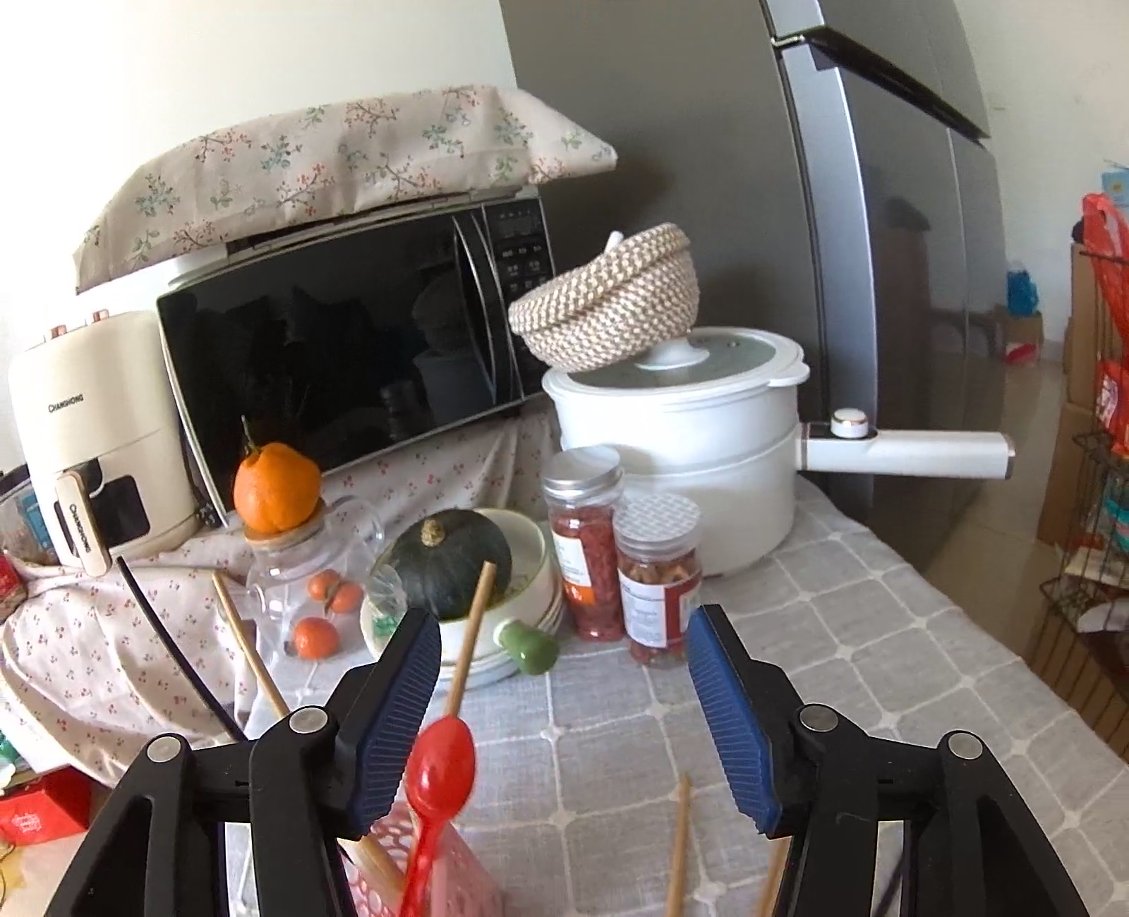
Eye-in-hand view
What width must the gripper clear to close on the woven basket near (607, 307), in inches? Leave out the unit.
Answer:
3.3
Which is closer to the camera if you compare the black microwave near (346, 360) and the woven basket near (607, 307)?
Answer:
woven basket
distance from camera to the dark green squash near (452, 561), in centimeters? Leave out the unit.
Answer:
36.4
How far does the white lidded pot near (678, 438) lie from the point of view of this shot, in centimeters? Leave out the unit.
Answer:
37.7
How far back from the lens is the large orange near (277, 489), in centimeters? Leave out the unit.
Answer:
36.8
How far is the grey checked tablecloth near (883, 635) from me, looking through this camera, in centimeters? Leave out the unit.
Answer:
33.0
